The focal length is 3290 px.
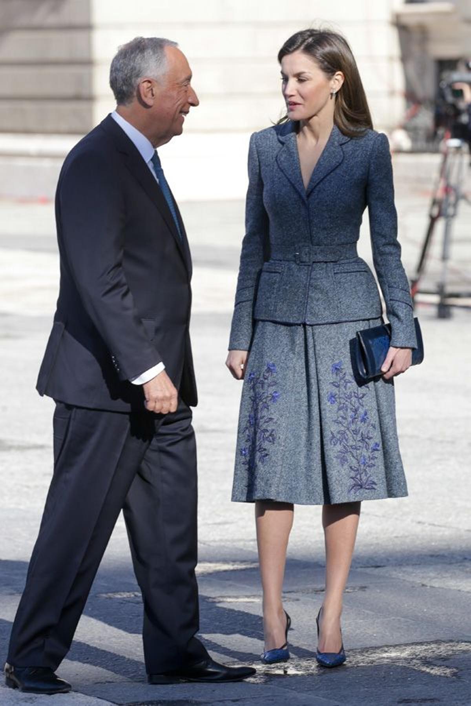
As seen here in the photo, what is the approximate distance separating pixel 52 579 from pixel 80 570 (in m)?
0.12

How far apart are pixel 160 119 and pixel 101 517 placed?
3.62 feet

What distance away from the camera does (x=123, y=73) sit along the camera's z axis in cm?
882

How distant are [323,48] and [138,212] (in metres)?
1.09

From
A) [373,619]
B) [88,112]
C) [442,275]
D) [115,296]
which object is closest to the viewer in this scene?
[115,296]

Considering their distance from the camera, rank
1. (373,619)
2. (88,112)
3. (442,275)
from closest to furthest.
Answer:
1. (373,619)
2. (442,275)
3. (88,112)

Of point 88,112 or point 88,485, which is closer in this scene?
point 88,485

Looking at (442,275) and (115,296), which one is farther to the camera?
(442,275)

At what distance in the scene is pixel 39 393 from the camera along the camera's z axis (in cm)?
899

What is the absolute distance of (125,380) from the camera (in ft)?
29.3

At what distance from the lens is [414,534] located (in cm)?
1362

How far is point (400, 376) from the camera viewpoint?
2166cm

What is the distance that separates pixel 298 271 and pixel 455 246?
102 feet

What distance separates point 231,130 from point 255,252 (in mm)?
49813

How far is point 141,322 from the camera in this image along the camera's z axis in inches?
345

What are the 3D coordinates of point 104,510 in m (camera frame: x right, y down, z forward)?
(-0.36, 0.43, 9.01)

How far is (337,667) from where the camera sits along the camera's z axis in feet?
31.5

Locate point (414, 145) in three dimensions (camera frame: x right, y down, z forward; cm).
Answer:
(336, -389, 6169)

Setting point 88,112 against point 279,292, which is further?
point 88,112

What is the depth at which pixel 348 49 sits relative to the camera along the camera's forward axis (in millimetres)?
9727

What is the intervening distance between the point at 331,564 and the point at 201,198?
47977mm

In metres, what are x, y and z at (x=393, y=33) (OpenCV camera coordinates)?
(3.01, -6.09, 62.62)

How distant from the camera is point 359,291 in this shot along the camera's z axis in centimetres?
973
